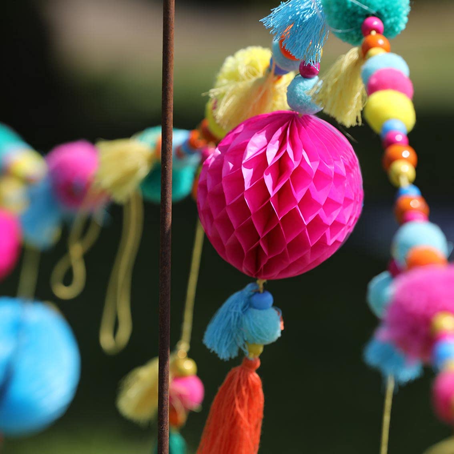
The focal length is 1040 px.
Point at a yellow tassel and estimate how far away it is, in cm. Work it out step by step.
Location: (247, 88)
Endpoints: (214, 119), (271, 56)
Apparent size = sqrt((271 - 214)^2 + (119 - 56)^2) = 85 px
True size: about 5.6 cm
Depth = focal length * true size / apparent size = 1040 * 5.6 / 85 = 68.5 cm
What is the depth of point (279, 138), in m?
0.598
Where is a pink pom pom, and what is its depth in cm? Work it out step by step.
Location: (280, 195)
Endpoints: (224, 258), (336, 129)
Apparent size = sqrt((336 - 224)^2 + (258 - 129)^2) = 171 px
True size: about 9.8 cm
Depth = focal length * true size / apparent size = 1040 * 9.8 / 171 = 59.6 cm
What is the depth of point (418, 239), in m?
0.486
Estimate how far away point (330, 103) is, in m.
0.595
